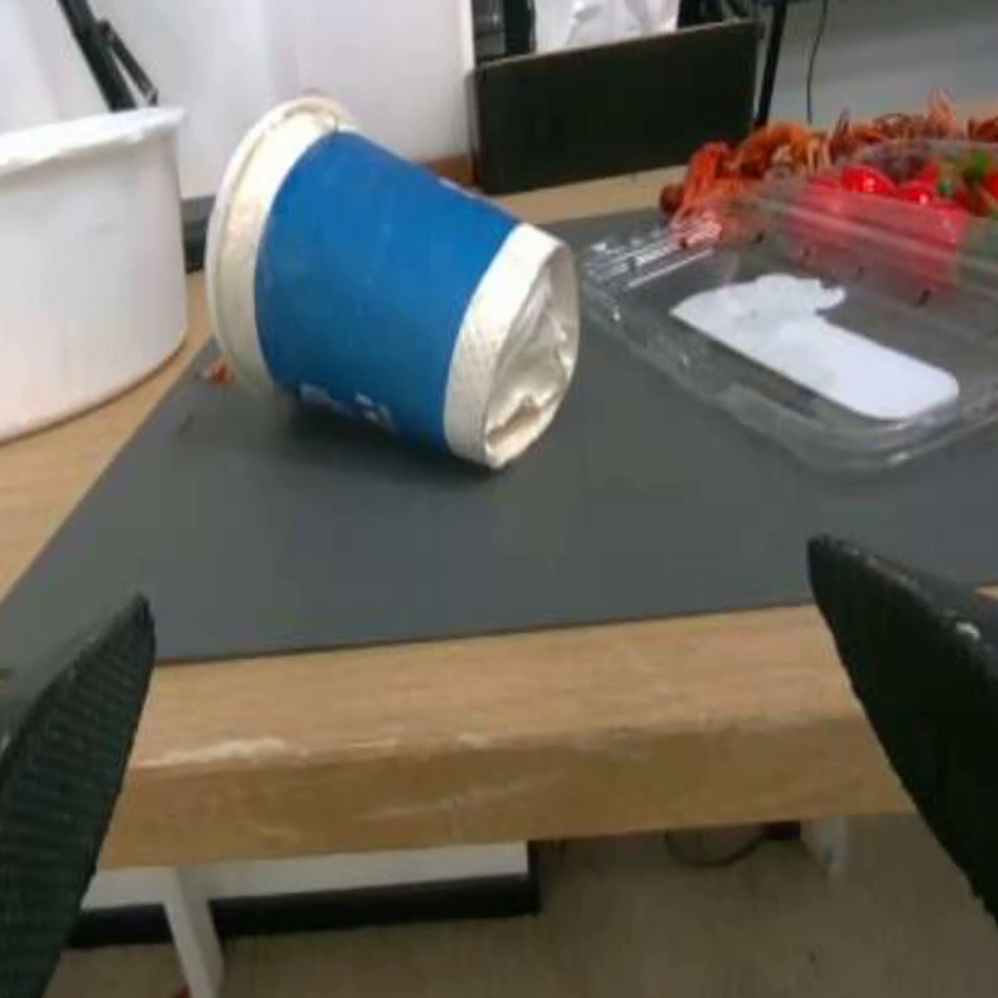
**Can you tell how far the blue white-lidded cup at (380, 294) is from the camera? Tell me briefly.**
The distance from the camera to the blue white-lidded cup at (380, 294) is 0.251 m.

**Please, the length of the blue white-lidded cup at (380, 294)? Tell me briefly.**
The estimated length of the blue white-lidded cup at (380, 294) is 0.132 m.

